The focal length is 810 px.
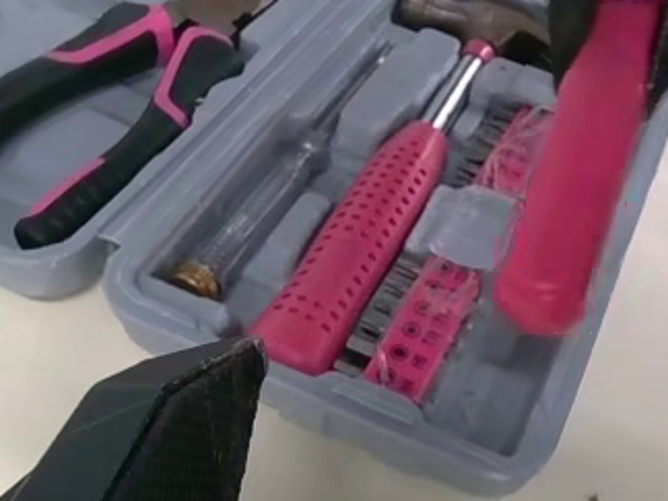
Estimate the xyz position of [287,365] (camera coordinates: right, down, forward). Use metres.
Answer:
(-0.011, 0.028, 0.197)

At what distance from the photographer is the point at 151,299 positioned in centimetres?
20.5

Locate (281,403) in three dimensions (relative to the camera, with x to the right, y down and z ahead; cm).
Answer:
(-1.2, 3.6, 19.2)

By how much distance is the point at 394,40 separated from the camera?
29.7 centimetres

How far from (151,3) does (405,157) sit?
0.366 feet

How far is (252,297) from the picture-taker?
0.216 metres

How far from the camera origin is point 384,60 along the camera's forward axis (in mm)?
284

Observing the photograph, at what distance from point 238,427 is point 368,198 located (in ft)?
0.479

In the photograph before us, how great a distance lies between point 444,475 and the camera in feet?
0.601

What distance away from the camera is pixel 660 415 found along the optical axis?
209mm

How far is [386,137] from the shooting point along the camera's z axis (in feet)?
0.855

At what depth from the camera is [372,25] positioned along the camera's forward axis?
296 millimetres

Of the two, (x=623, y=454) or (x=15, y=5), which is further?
(x=15, y=5)

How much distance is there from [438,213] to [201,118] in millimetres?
78

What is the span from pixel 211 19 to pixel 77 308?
0.386 feet

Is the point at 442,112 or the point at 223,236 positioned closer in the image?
the point at 223,236

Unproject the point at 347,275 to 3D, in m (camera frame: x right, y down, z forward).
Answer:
(0.004, 0.007, 0.216)

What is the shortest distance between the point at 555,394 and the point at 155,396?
138mm

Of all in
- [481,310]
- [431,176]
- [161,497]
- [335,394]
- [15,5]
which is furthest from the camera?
[15,5]

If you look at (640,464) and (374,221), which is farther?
(374,221)

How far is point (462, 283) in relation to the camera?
21.7 centimetres

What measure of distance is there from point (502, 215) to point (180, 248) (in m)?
0.090

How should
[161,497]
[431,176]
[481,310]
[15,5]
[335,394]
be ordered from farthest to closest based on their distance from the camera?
1. [15,5]
2. [431,176]
3. [481,310]
4. [335,394]
5. [161,497]
